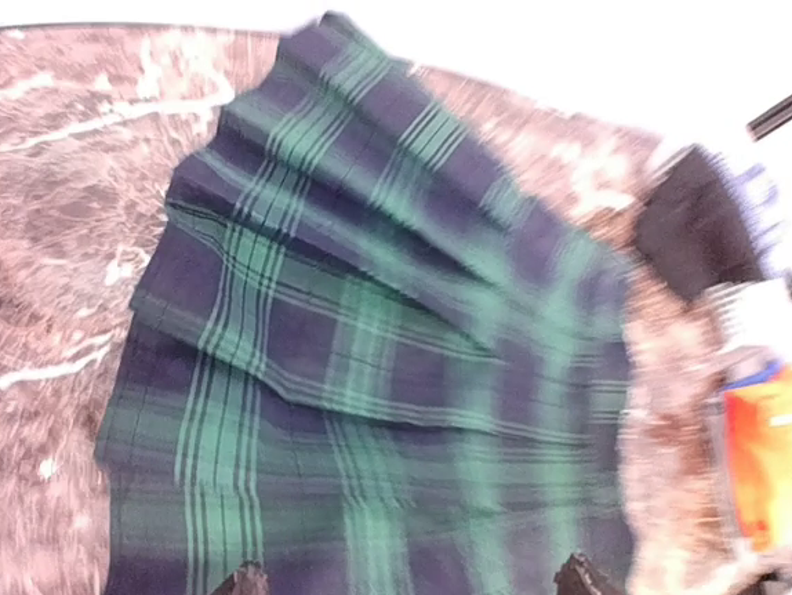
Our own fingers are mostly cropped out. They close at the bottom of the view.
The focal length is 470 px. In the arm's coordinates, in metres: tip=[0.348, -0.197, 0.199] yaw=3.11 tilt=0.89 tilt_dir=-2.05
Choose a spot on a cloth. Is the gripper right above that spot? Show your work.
Cloth: pixel (370, 394)
Spot straight below the gripper: (268, 534)
Error right in the image: about 0.061 m
Error up in the image: about 0.085 m
Image right, in the arm's axes = (cos(yaw), sin(yaw)) = (cos(3.11), sin(3.11)) = (-1.000, 0.032)
Image up, in the arm's axes = (-sin(yaw), cos(yaw)) = (-0.032, -1.000)
Move = error right * image right + error up * image up = 0.061 * (-1.000, 0.032) + 0.085 * (-0.032, -1.000) = (-0.064, -0.083) m
Goal = tip + move = (0.348, -0.197) + (-0.064, -0.083) = (0.284, -0.280) m
Distance to move = sqrt((-0.064)^2 + (-0.083)^2) = 0.105 m
Lined up (within 0.02 m)? 0.105 >= 0.02, so no
